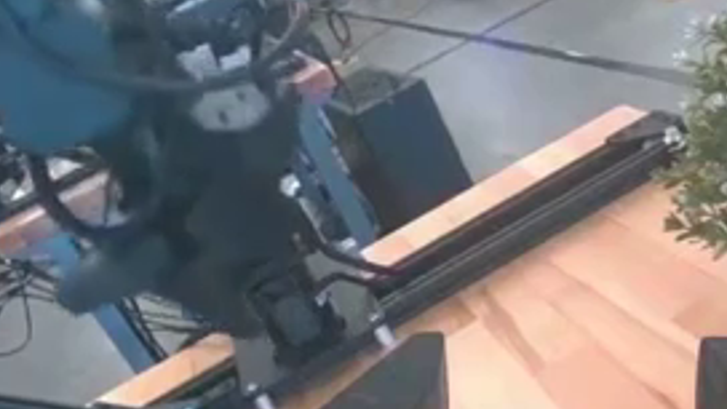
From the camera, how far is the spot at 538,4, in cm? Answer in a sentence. The spot at 538,4 appears at a camera distance of 444.2 cm.
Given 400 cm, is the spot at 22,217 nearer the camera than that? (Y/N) Y
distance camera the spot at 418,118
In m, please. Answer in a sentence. The camera sees the spot at 418,118 at a depth of 2.752 m.
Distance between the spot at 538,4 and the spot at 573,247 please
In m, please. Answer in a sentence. The spot at 573,247 lies at a distance from the spot at 538,4 of about 3.966 m.
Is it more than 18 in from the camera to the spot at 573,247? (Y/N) Y
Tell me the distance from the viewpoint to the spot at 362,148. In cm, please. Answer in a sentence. The camera sees the spot at 362,148 at a depth of 270.3 cm.
